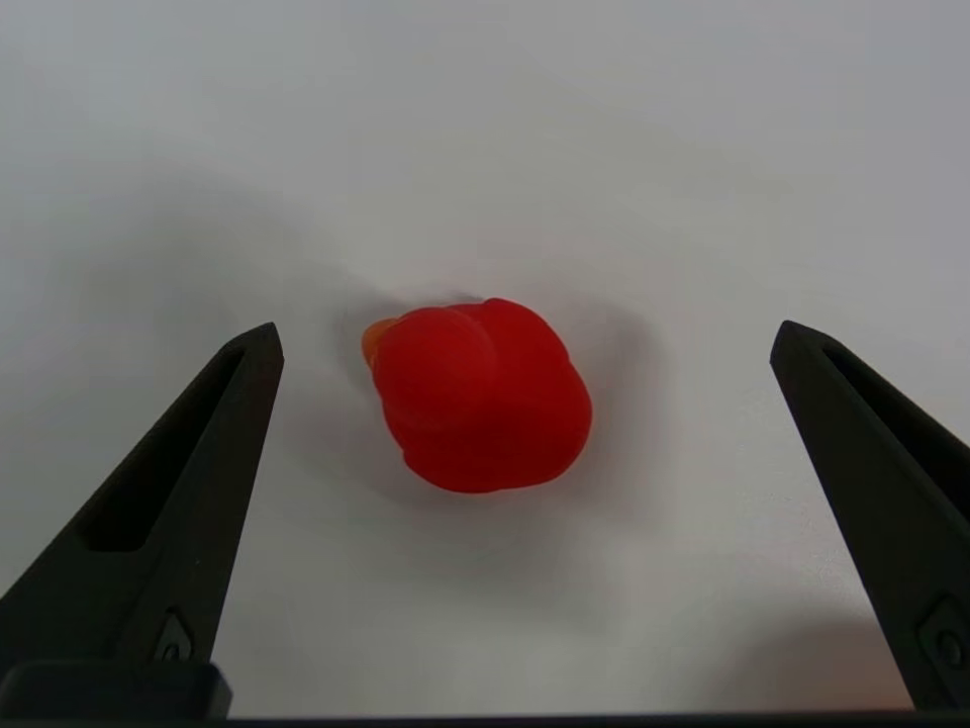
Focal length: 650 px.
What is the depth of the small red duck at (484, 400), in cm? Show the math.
Physical span ≈ 4.4 cm
Endpoints: (452, 305), (515, 488)
Apparent span = sqrt((515 - 452)^2 + (488 - 305)^2) = 194 px
Distance from the camera = focal length * physical span / apparent span = 650 * 4.4 / 194 = 14.7 cm
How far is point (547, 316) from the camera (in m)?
0.176
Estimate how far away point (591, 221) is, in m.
0.178
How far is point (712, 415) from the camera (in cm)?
16.6
